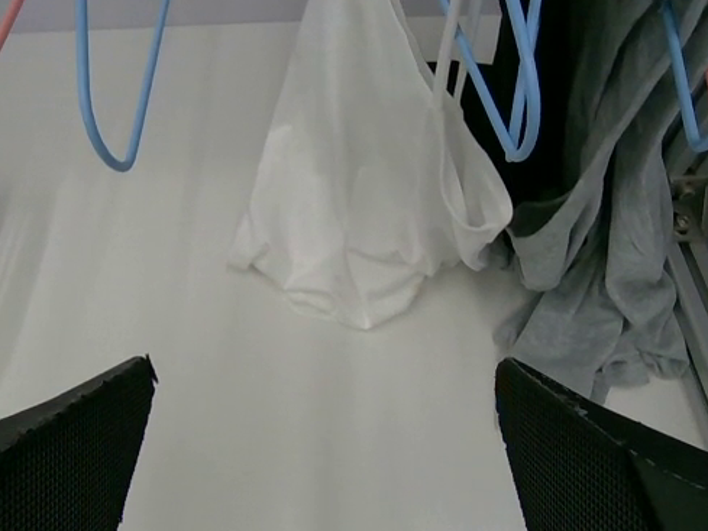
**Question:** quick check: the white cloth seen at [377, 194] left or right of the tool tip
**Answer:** From what I can see, right.

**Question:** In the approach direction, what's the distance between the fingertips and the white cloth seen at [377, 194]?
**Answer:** Estimated 10.9 in.

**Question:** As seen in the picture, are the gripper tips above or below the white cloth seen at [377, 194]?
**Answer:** The gripper tips appear below the white cloth seen at [377, 194] in the picture.

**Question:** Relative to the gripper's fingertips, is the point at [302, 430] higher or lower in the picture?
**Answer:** In the picture, the point at [302, 430] appears lower than the gripper's fingertips.

